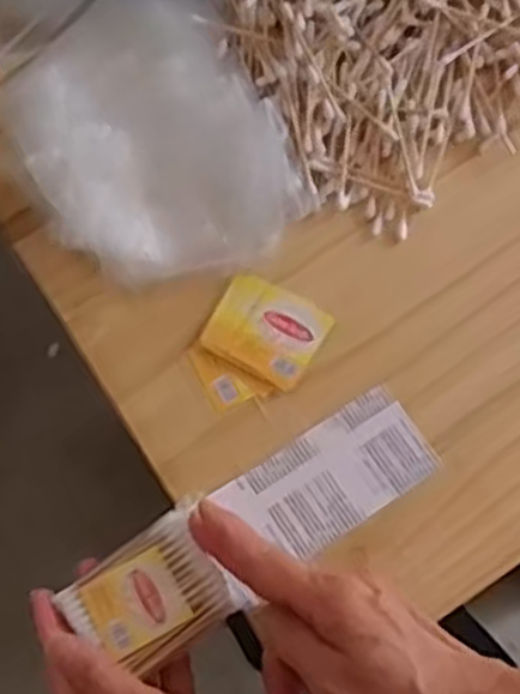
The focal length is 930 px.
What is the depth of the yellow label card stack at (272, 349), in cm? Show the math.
Endpoints: (290, 291), (222, 407)
Real size ≈ 7.1 cm
Size in the image = sqrt((290 - 222)^2 + (407 - 291)^2) = 134 px
Distance from the camera = focal length * real size / size in the image = 930 * 7.1 / 134 = 49.3 cm
